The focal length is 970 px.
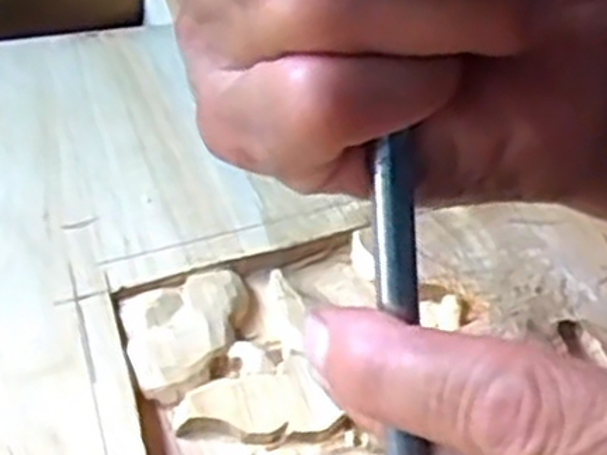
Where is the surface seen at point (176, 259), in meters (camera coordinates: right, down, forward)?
(-0.038, 0.010, 0.290)

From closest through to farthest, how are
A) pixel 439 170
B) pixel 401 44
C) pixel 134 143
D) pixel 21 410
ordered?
pixel 401 44
pixel 439 170
pixel 21 410
pixel 134 143

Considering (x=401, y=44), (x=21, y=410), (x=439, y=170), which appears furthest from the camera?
(x=21, y=410)

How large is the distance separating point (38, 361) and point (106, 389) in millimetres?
20

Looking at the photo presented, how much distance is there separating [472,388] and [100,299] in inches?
5.11

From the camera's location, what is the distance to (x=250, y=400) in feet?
0.851

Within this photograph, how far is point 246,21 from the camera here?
0.171 metres

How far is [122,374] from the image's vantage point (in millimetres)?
258

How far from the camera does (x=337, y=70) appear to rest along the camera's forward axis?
0.166 meters

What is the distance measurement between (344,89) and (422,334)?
5.1cm

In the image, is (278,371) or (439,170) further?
(278,371)

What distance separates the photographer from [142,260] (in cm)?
28.7

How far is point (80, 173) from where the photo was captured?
1.018 feet

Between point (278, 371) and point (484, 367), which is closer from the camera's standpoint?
point (484, 367)

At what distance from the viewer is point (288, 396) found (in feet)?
0.861

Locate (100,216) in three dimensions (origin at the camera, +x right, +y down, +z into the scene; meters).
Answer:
(-0.063, -0.003, 0.298)

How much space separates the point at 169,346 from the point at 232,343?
0.018 metres

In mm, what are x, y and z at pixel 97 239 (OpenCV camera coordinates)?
(-62, 4, 291)

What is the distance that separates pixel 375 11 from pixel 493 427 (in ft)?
0.246

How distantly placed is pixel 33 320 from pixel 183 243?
53 millimetres

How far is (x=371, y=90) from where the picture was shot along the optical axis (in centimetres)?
17.1

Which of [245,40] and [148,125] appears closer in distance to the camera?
[245,40]

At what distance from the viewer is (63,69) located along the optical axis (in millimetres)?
350
